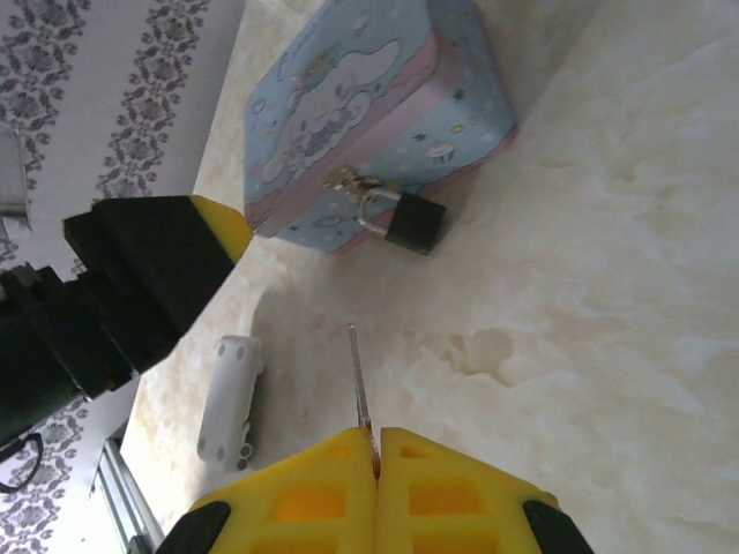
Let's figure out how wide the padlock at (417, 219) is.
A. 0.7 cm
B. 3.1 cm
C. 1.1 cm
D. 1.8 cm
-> B
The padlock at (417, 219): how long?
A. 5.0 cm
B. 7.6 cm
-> A
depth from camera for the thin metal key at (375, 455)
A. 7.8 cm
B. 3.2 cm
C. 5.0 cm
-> A
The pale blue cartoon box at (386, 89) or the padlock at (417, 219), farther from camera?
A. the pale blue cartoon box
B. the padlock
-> B
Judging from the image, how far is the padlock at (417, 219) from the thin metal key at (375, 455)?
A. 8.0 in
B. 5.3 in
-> A
